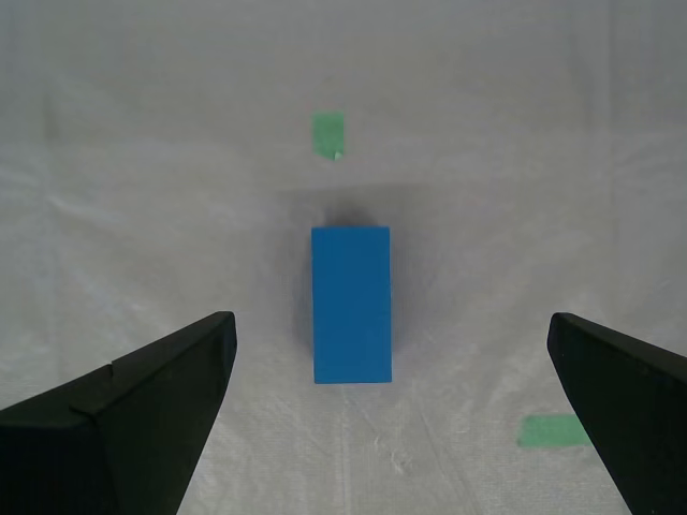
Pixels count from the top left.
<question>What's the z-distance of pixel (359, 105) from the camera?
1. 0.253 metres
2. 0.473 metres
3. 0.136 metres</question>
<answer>1</answer>
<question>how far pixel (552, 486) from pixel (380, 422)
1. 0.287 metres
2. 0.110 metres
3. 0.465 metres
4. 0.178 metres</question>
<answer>2</answer>
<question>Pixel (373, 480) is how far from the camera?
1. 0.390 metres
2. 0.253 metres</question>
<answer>2</answer>
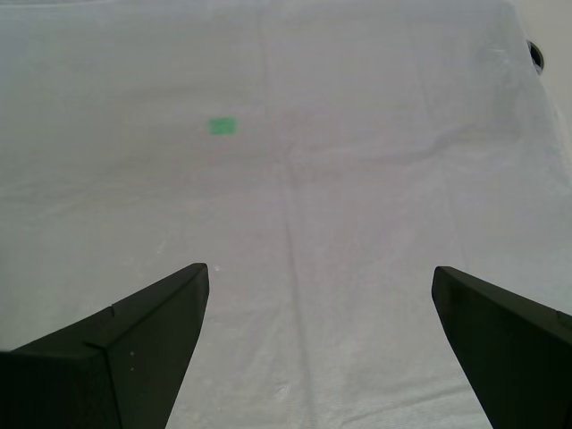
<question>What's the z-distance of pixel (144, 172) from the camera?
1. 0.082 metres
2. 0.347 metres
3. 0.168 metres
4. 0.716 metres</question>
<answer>2</answer>
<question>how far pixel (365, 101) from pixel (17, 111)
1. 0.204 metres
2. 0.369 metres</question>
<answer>2</answer>
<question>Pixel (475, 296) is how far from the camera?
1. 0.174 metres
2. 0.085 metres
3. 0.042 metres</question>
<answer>2</answer>
